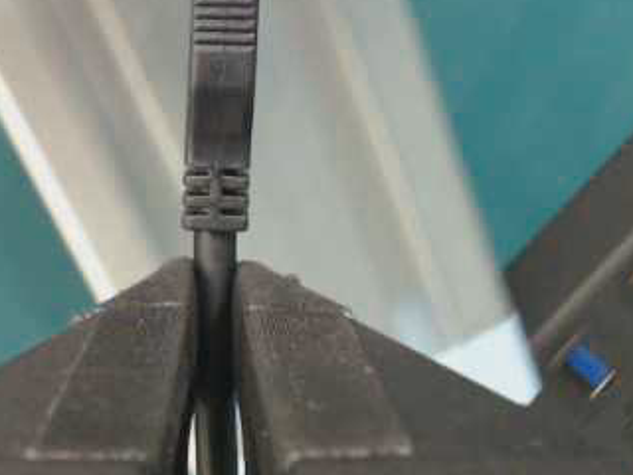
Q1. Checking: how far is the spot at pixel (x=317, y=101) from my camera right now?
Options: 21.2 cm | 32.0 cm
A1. 21.2 cm

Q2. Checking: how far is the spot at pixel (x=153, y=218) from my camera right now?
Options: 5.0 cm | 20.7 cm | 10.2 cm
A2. 20.7 cm

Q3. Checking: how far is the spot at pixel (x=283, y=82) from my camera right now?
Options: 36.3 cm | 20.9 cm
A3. 20.9 cm

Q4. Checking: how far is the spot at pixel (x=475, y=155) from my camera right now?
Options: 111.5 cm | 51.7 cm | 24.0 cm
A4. 24.0 cm

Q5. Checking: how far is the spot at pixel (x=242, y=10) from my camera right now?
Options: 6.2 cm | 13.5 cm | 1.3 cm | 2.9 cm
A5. 13.5 cm

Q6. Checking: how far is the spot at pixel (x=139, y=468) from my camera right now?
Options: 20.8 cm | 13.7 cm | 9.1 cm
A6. 9.1 cm

